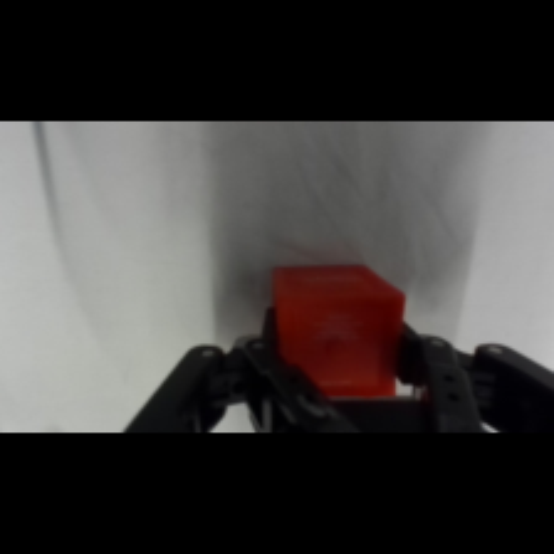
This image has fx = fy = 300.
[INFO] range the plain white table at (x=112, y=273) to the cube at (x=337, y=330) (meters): 0.129
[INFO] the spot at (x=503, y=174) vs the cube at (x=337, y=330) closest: cube at (x=337, y=330)
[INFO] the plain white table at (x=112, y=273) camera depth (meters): 0.170
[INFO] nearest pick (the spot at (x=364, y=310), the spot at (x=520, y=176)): spot at (x=364, y=310)
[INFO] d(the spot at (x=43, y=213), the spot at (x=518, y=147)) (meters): 0.254
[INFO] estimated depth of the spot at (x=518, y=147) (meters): 0.156
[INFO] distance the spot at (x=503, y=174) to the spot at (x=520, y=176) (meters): 0.010
